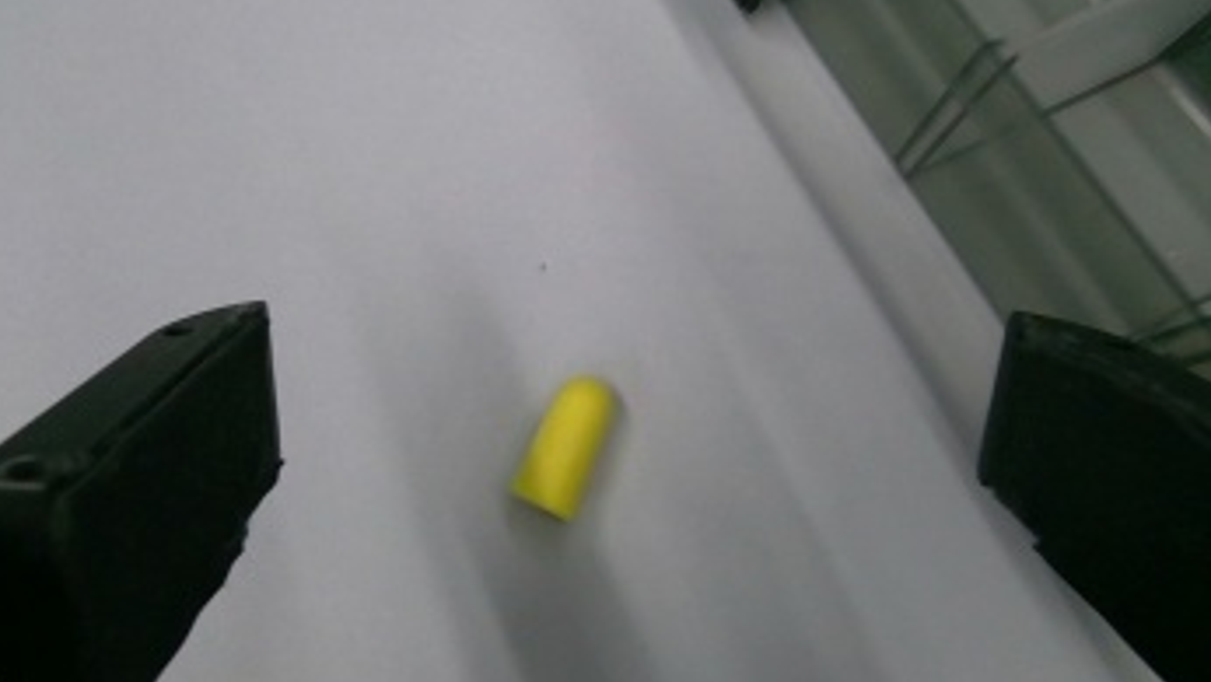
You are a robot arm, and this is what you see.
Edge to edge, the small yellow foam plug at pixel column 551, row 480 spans 1.1 centimeters.
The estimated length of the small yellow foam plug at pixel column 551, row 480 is 2.5 centimeters.
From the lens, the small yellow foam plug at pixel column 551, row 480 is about 12.8 centimeters away.
